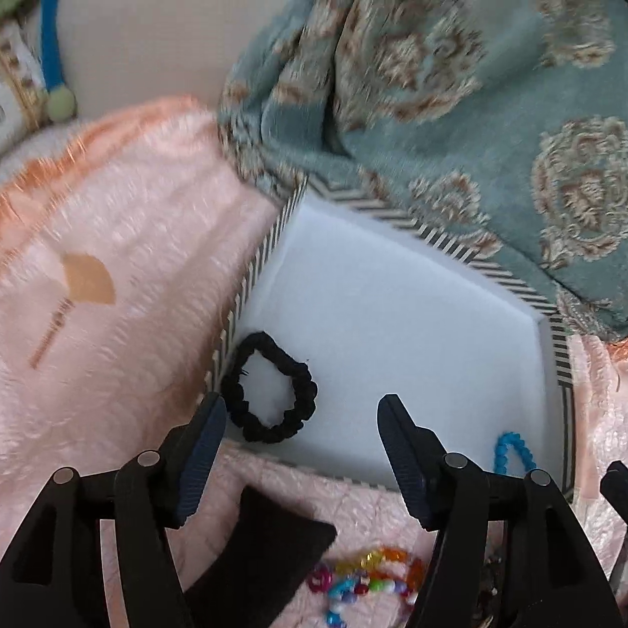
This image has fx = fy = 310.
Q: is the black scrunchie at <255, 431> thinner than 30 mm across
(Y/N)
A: N
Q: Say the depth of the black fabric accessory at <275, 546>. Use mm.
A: The black fabric accessory at <275, 546> sits 125 mm from the camera.
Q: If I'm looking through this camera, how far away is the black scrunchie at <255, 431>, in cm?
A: From the lens, the black scrunchie at <255, 431> is about 16.9 cm away.
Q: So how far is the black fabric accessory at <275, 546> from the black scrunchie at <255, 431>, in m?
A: The 3D distance between the black fabric accessory at <275, 546> and the black scrunchie at <255, 431> comes to 0.068 m.
